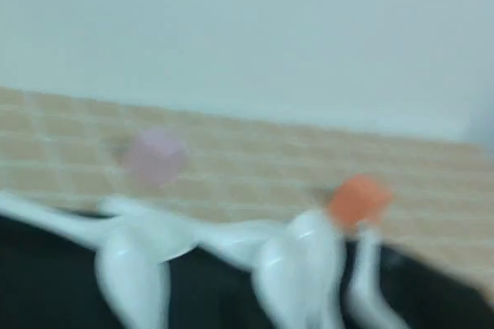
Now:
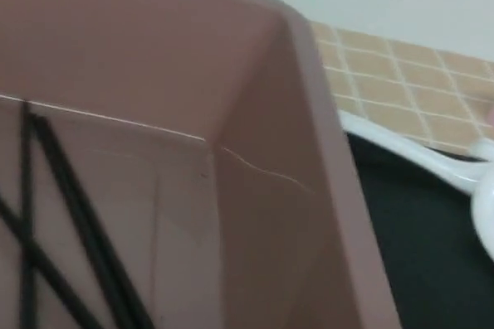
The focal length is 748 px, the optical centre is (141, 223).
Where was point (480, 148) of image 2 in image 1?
[106, 205]
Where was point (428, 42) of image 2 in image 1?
[71, 91]
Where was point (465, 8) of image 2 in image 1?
[97, 60]
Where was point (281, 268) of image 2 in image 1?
out of view
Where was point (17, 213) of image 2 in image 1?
out of view
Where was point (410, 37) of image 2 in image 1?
[53, 88]
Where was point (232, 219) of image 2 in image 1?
out of view
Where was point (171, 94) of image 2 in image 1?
out of view
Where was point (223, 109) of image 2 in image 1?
out of view
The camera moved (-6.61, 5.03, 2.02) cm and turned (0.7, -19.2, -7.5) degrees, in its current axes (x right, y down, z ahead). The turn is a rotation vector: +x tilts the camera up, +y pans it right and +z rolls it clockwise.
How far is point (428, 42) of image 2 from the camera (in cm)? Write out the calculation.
Match in image 1: (71, 91)
Lens distortion: small
Corrected for the turn = (71, 91) rotated by (-0.7, 19.2, 7.5) degrees = (343, 105)
Disparity in x = 343 - 428 = -85 px
Pixels from centre = 343 - 141 = 202 px
Depth = (focal length * move right - pixels from centre * move ahead) / disparity = (748 * (-6.61) - 202 * 2.02) / (-85) = (-4944.28 - 408.04) / (-85) = -5352.32 / (-85) = 63.0 cm
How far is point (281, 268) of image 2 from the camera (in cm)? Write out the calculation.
Match in image 1: out of view, so can't triangulate
Depth ~ 31.2 cm
